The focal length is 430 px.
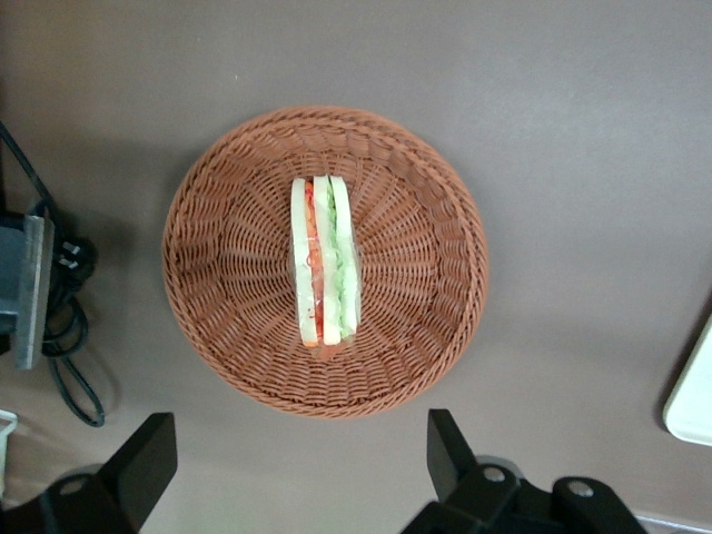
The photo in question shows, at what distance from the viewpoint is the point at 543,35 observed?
365 millimetres

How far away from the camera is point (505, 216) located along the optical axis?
1.357 feet

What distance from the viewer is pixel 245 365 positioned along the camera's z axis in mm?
435

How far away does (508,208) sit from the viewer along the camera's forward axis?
0.41 metres

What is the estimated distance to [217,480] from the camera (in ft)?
1.75

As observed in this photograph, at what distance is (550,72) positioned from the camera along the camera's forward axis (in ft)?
1.22

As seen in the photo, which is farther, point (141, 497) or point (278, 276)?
point (278, 276)

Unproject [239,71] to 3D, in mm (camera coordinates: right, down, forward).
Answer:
(-108, -181, 387)

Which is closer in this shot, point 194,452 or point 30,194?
point 30,194

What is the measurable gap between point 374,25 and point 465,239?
0.20 metres

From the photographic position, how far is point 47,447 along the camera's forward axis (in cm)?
53.3

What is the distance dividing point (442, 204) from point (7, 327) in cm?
42.3

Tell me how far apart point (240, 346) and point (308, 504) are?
24.4cm

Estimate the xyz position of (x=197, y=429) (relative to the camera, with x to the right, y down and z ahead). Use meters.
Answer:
(-0.193, 0.188, 0.512)

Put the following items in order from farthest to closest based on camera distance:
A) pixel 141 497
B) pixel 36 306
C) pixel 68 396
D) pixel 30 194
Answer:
1. pixel 68 396
2. pixel 30 194
3. pixel 36 306
4. pixel 141 497

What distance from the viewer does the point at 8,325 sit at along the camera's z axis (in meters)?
0.41

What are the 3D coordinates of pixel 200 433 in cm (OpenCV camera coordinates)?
(-19.0, 19.2, 51.4)

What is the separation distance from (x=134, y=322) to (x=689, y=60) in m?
0.59

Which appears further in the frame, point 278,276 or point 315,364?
point 315,364

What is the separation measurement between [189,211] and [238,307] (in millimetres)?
115

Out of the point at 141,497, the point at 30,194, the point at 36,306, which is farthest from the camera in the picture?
the point at 30,194

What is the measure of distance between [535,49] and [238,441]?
0.51 meters

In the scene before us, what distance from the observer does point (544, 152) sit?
1.292ft
